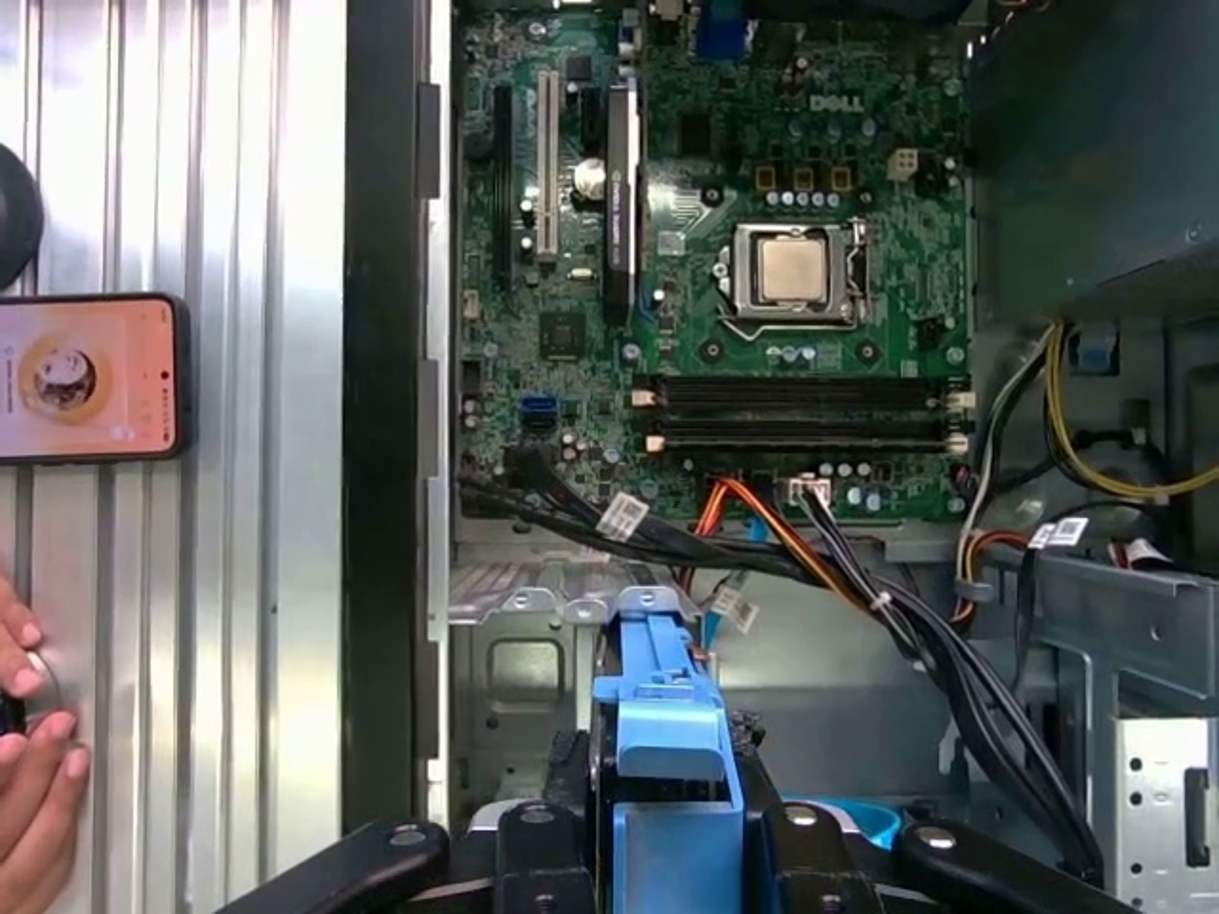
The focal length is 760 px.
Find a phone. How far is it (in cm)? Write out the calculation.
Pixel: (86, 374)
Opposite edges: (92, 297), (95, 462)
Size in pixels = √((95 − 92)² + (462 − 297)²) = 165 px
Physical size ≈ 7.8 cm
Depth = focal length × physical size ÷ size in pixels = 760 × 7.8 ÷ 165 = 35.9 cm
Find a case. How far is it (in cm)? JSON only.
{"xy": [383, 381], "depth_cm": 19.6}
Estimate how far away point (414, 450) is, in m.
0.198
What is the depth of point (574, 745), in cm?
14.1
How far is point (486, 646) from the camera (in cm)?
36.5
